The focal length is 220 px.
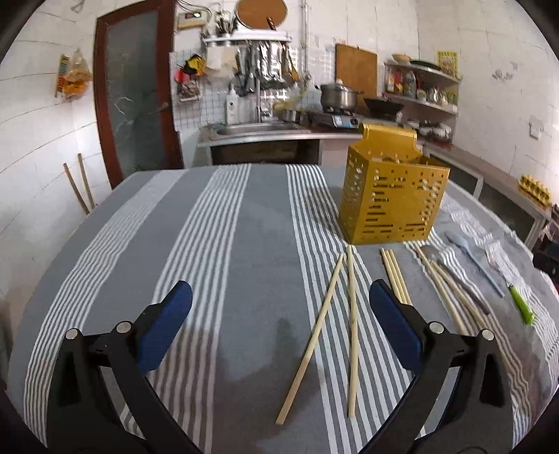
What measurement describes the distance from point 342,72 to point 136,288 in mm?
1790

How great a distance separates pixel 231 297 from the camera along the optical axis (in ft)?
0.71

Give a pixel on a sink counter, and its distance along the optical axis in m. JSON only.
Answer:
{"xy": [261, 137], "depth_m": 0.932}

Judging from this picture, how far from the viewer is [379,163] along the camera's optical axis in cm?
23.2

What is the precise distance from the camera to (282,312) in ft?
0.67

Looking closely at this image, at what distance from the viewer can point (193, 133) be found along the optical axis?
132.0 cm

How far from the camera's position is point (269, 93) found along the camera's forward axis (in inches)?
50.26

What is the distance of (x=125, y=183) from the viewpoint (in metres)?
0.47

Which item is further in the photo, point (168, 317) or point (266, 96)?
point (266, 96)

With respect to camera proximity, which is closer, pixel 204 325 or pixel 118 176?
pixel 204 325

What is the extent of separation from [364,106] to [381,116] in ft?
0.88

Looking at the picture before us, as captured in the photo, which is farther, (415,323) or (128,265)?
(128,265)

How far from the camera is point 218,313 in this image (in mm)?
201

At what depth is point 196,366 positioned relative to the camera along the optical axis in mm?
149

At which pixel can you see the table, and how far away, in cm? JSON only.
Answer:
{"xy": [217, 251], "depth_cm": 27.7}

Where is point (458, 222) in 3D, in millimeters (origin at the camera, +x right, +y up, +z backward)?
(375, -1, -334)

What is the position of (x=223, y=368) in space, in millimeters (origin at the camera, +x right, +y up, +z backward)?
(-48, -126, -151)

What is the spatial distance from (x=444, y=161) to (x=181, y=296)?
5.290 feet

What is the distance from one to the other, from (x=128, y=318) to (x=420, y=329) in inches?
10.15

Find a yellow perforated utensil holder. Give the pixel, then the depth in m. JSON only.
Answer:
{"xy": [393, 199], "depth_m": 0.259}
